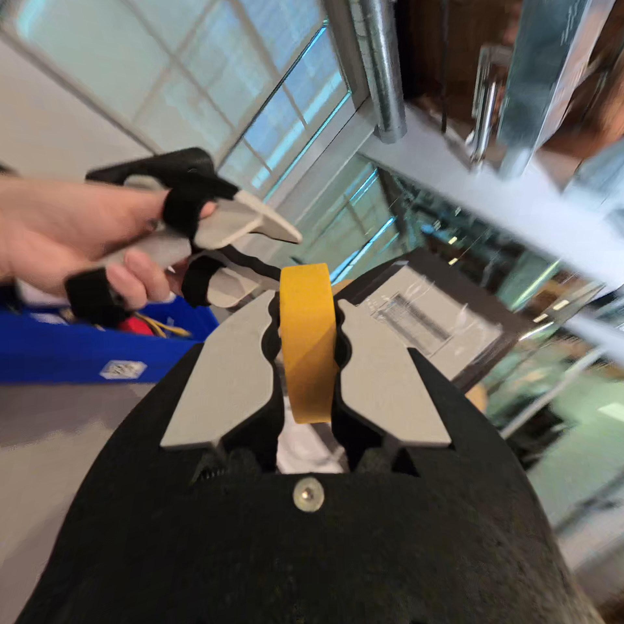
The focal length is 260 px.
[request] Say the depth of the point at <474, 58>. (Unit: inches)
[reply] 98.7 inches
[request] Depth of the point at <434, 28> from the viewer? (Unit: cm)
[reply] 251.4 centimeters
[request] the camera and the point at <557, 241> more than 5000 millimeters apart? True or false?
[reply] false
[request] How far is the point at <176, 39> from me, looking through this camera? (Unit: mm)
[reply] 2038 millimeters
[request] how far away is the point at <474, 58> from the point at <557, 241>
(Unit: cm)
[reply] 192.3 centimeters
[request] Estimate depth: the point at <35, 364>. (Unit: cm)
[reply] 27.9 centimeters
